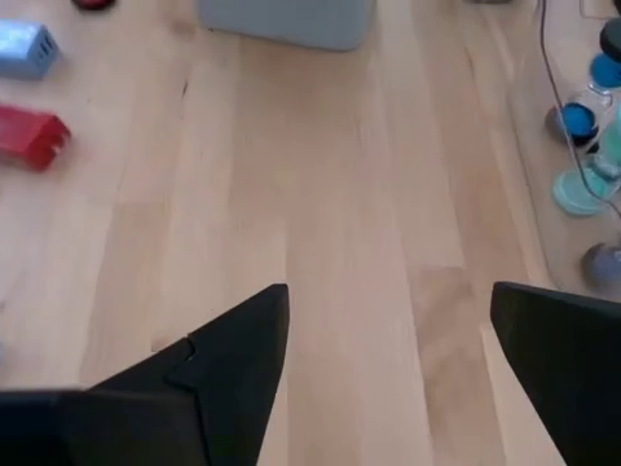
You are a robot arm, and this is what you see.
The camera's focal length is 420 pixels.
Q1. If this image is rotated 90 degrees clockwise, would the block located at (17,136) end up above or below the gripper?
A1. above

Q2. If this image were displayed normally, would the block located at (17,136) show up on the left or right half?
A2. left

